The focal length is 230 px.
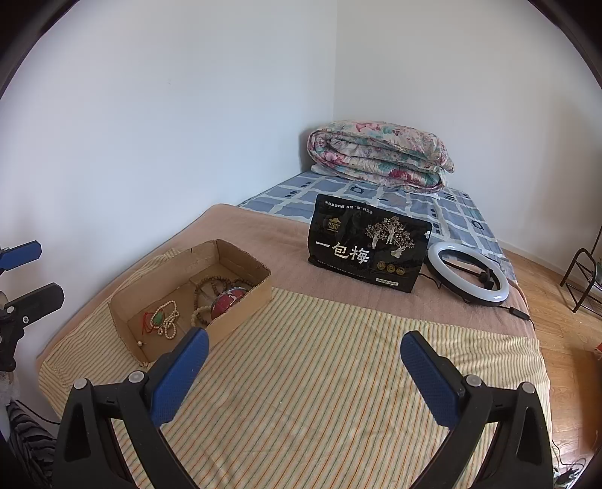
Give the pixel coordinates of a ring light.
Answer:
(468, 277)

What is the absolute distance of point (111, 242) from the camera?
1.336 feet

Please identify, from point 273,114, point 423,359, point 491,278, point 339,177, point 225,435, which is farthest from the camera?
point 339,177

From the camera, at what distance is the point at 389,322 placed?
1.203ft

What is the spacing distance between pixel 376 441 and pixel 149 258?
592 millimetres

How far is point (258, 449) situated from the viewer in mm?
201

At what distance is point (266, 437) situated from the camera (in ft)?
0.708

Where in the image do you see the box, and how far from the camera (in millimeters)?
(241, 316), 348 millimeters

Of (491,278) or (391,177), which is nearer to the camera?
(491,278)

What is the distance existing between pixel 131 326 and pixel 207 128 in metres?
0.569

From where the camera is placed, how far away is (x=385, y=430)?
21.9 centimetres

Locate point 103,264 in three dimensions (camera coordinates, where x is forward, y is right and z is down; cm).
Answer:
(39.7, -47.2, 0.7)

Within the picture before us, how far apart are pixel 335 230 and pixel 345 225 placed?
0.84 inches

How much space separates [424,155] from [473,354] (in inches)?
35.90

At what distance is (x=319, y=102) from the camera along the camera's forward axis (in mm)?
1139

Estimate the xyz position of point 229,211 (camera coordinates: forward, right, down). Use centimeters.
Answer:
(68.5, -22.8, -15.5)

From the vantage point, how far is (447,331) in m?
0.346

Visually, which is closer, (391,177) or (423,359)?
(423,359)

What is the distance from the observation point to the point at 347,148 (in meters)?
1.038
